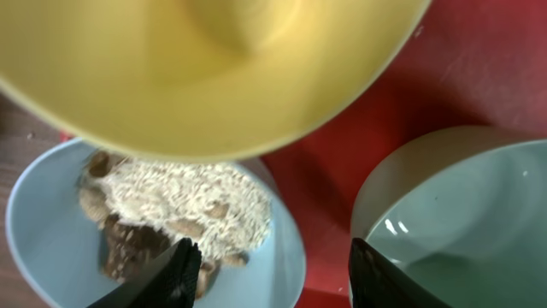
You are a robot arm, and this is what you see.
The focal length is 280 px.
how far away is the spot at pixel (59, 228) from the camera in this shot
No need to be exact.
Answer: 13 centimeters
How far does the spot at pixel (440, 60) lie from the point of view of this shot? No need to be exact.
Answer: 12 centimeters
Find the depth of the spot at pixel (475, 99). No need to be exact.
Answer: 13 centimeters
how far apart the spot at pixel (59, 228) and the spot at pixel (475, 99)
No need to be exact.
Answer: 20 centimeters
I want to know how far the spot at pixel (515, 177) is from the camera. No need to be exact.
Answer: 13 centimeters
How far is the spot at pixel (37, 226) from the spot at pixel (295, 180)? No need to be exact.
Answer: 12 centimeters
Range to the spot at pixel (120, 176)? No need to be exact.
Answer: 14 centimeters
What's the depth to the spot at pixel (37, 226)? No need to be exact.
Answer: 12 centimeters
